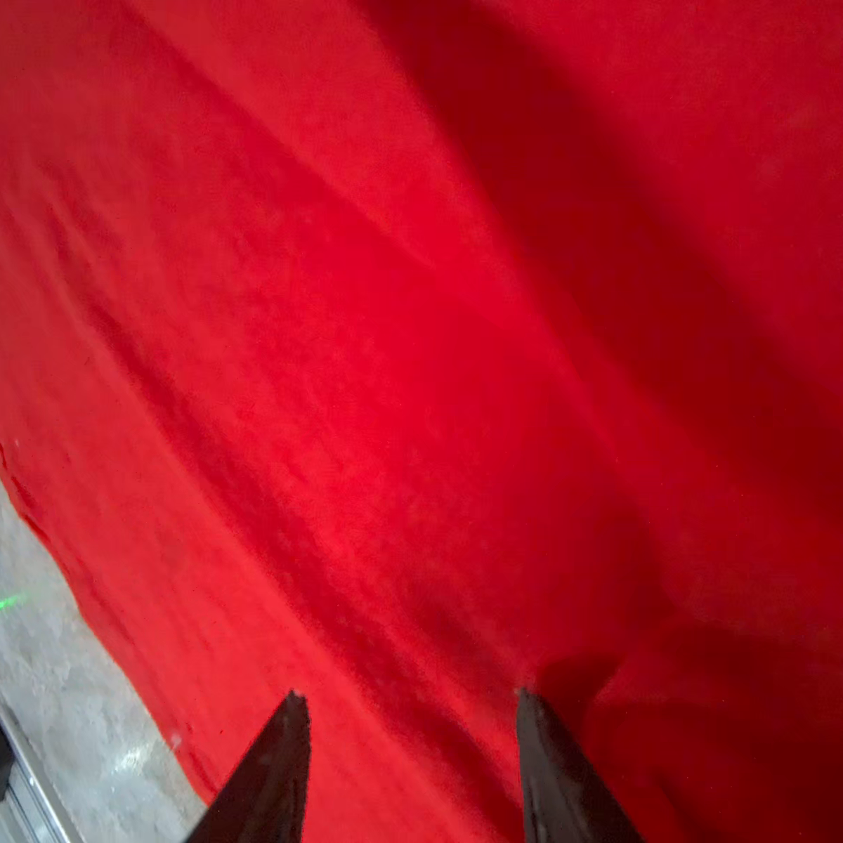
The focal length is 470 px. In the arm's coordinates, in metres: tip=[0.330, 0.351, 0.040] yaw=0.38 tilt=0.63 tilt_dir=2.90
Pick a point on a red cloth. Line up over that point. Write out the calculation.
Red cloth: at (475, 349)
Going straight down, the gripper lands at: (453, 666)
Error right in the image ≈ 0.007 m
Error up in the image ≈ 0.068 m
Image right, in the arm's axes = (cos(yaw), sin(yaw)) = (cos(0.38), sin(0.38)) = (0.929, 0.371)
Image up, in the arm's axes = (-sin(yaw), cos(yaw)) = (-0.371, 0.929)
Move = error right × image right + error up × image up = 0.007 × (0.929, 0.371) + 0.068 × (-0.371, 0.929) = (-0.019, 0.066) m
Goal = tip + move = (0.330, 0.351) + (-0.019, 0.066) = (0.311, 0.417) m
Length of the move = √((-0.019)² + 0.066²) = 0.069 m
Lined up already (within 0.02 m)? 0.069 ≥ 0.02, so no
